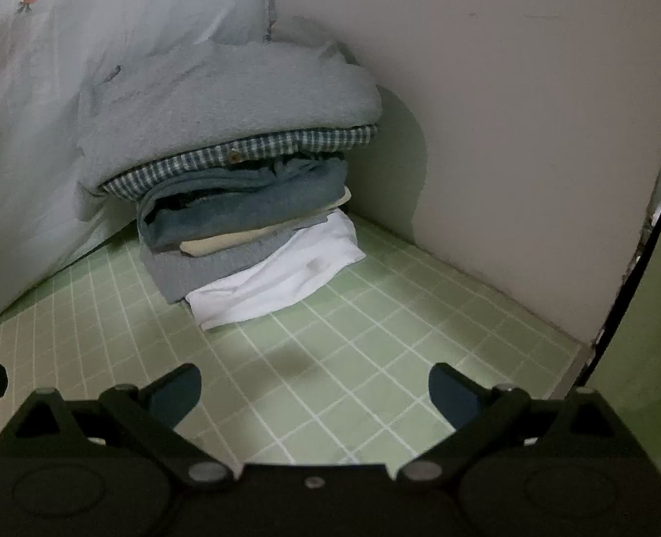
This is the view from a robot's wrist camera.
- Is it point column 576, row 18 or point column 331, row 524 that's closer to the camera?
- Going with point column 331, row 524.
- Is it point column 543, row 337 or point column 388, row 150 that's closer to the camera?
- Going with point column 543, row 337.
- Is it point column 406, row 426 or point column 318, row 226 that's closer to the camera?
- Going with point column 406, row 426.
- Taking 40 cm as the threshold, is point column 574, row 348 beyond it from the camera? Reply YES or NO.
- NO.
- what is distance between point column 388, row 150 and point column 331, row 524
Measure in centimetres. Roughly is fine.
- It comes to 39 cm.
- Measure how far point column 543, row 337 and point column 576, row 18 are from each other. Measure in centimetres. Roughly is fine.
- Close to 27 cm.
